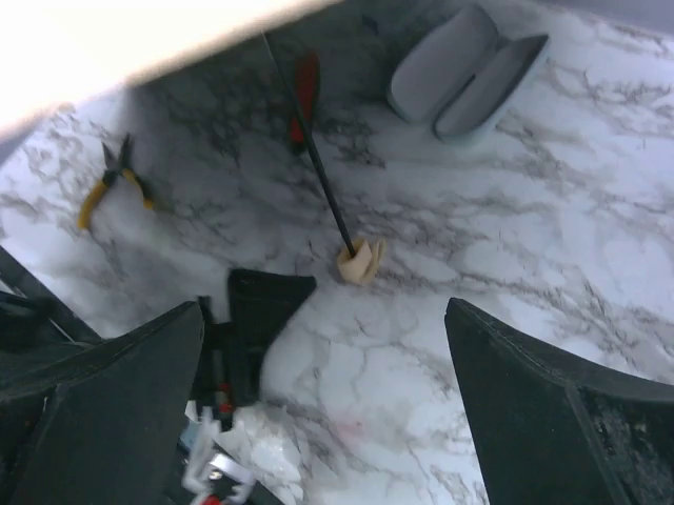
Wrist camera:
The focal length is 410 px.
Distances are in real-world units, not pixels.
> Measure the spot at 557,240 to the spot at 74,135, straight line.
Straight line: 71.6 cm.
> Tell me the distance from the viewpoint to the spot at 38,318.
Maybe 28.8 cm.
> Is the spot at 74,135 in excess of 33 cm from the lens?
yes
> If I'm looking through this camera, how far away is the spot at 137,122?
It's 63.6 cm away.
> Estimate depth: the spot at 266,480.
Maybe 42.5 cm.
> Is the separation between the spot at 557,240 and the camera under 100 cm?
yes
